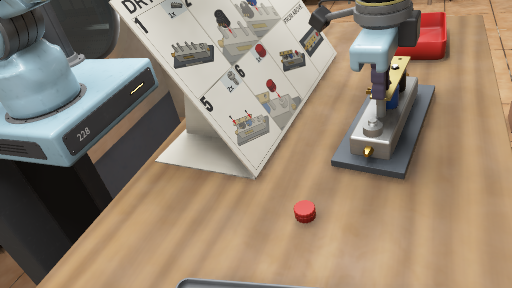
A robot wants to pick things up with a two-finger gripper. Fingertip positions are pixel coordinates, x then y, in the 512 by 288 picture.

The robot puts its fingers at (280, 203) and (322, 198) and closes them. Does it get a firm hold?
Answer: No

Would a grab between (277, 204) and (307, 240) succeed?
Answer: No

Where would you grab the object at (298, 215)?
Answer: [[286, 217], [324, 211]]

